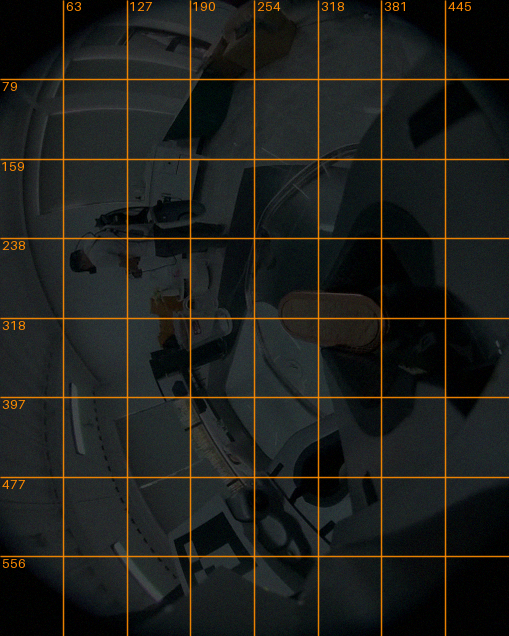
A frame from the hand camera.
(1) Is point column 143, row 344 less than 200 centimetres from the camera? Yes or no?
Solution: no
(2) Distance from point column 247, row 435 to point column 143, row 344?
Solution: Point column 143, row 344 and point column 247, row 435 are 380.0 centimetres apart.
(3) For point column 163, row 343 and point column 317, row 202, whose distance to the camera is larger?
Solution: Comparing point column 317, row 202 and point column 163, row 343, the more distant object is point column 163, row 343.
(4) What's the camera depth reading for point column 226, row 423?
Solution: Point column 226, row 423 has a depth from the camera of 57.2 centimetres.
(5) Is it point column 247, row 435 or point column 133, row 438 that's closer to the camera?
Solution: Of point column 247, row 435 and point column 133, row 438, the lower depth value goes to point column 247, row 435.
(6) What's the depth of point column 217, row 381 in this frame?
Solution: Along the camera's viewing axis, point column 217, row 381 is 51.2 centimetres out.
